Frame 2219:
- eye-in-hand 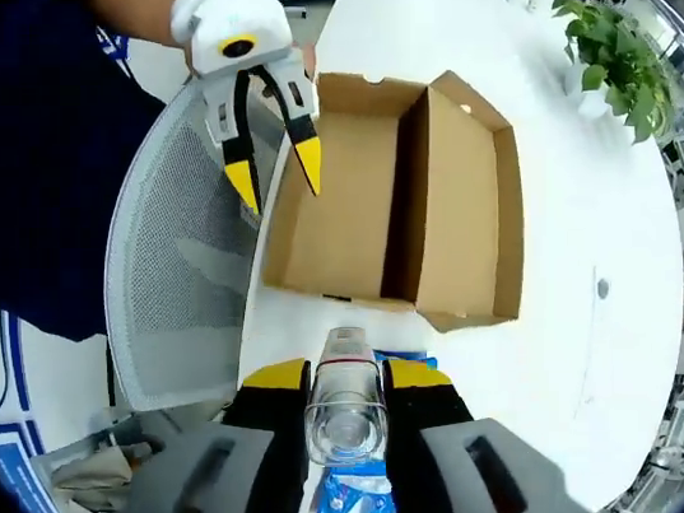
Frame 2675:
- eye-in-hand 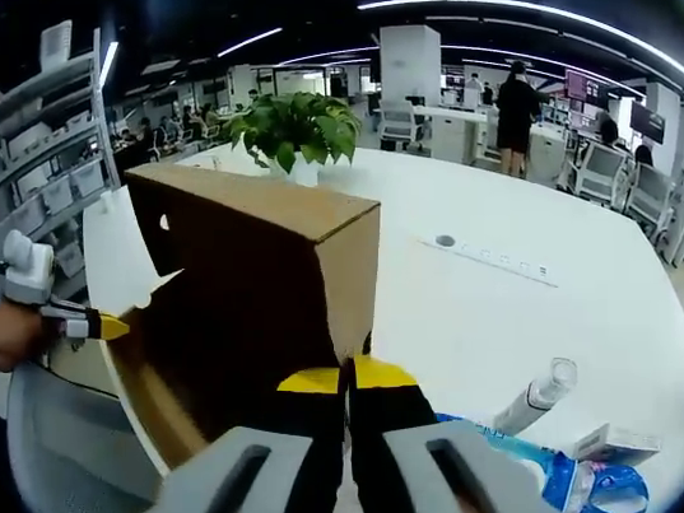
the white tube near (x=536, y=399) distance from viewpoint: 6.2 inches
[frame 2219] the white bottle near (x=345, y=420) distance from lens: 2.8 inches
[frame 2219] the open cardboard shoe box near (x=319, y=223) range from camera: 14.1 inches
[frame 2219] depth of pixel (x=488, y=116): 12.8 inches
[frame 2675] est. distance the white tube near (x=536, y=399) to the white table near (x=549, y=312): 9.6 inches
